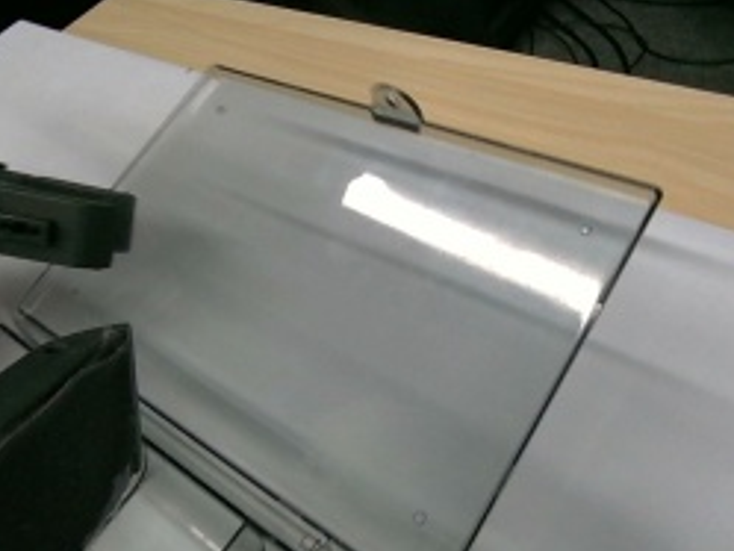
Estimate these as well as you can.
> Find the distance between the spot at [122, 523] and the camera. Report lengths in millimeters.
Somewhere near 215 mm.
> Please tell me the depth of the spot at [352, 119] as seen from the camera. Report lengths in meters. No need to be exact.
Approximately 0.32 m.
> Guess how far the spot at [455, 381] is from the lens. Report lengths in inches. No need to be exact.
9 in or so.
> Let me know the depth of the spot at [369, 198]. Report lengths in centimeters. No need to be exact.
The camera is 28 cm from the spot at [369, 198].
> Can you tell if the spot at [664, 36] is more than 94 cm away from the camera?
yes
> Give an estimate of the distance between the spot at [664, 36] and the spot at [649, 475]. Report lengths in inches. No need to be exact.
roughly 54 in
